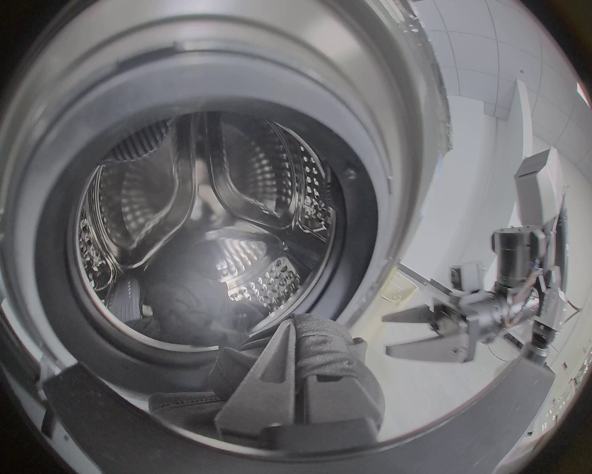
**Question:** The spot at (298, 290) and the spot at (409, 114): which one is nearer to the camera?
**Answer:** the spot at (409, 114)

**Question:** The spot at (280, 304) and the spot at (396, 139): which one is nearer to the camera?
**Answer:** the spot at (396, 139)

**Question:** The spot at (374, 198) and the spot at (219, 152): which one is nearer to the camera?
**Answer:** the spot at (374, 198)

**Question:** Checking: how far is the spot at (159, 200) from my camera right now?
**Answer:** 24.3cm

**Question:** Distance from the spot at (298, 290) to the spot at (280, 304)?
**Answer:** 4.5cm

